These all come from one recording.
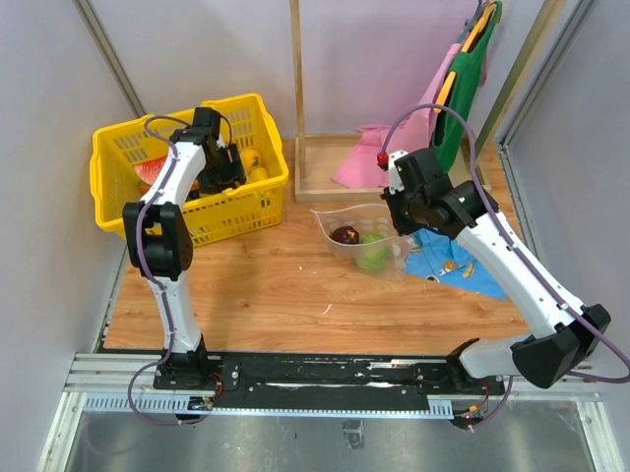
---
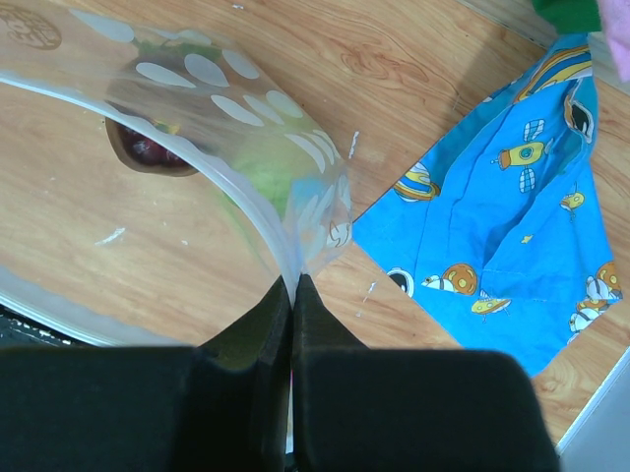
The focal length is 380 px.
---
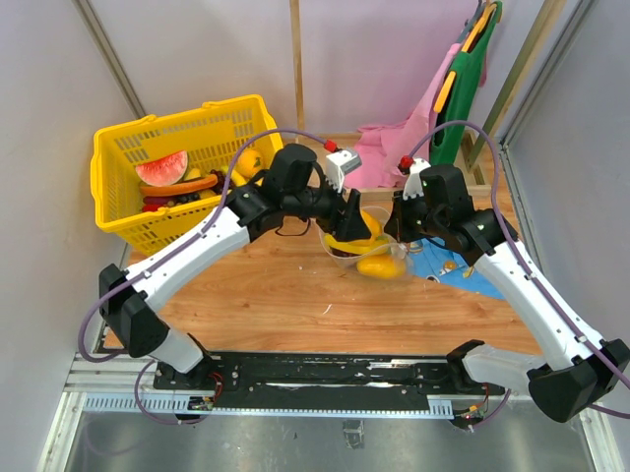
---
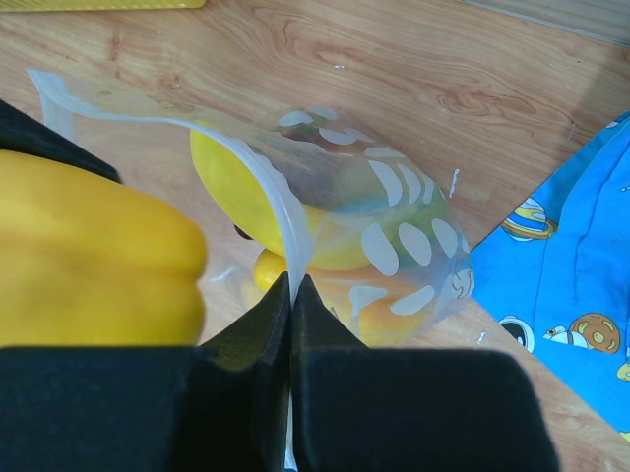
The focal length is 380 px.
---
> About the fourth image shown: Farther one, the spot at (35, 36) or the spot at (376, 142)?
The spot at (35, 36).
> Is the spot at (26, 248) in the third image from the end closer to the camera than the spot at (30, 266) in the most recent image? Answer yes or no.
No.
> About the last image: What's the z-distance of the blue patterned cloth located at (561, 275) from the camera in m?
Roughly 0.323 m.
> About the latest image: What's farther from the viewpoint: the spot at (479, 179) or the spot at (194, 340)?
The spot at (479, 179).
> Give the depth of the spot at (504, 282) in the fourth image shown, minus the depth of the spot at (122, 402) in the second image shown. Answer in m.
0.308 m.
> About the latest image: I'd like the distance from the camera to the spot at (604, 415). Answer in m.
Roughly 0.323 m.
